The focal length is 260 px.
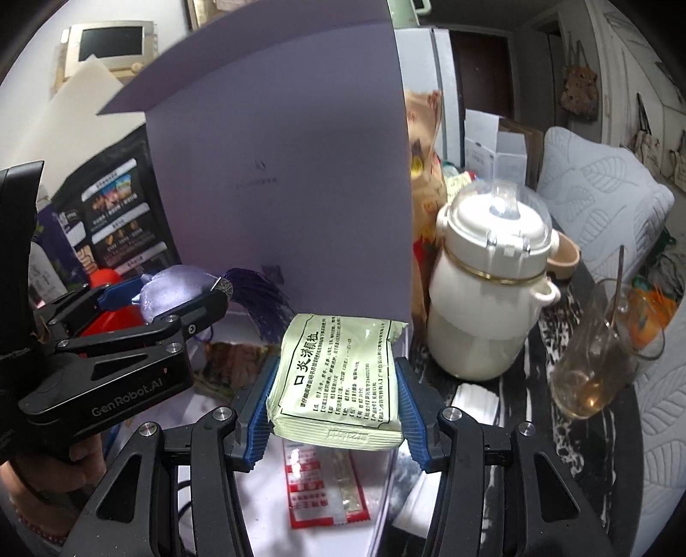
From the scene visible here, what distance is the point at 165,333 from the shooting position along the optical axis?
102 millimetres

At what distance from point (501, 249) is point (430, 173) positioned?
2.72 inches

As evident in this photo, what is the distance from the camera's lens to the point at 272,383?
0.099 metres

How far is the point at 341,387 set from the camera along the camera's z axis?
0.319ft

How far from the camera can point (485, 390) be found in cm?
18.3

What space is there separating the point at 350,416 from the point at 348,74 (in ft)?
0.569

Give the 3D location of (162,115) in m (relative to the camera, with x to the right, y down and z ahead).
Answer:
(-0.148, -0.150, 0.149)

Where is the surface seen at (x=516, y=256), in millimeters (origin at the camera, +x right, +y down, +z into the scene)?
(101, -21, 124)

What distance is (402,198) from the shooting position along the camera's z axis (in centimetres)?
15.3

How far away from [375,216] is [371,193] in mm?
15

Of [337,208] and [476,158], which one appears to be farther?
[476,158]

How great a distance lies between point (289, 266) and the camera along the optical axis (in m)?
0.205

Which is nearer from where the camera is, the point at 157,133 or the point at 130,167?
the point at 157,133

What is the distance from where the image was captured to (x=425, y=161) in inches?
5.65

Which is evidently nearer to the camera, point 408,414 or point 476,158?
point 408,414

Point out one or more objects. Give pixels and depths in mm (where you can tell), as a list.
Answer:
- wall monitor [109, 45]
- glass cup [600, 364]
- white lidded pot [493, 296]: 146 mm

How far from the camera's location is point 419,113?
125mm

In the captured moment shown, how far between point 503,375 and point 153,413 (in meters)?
0.341
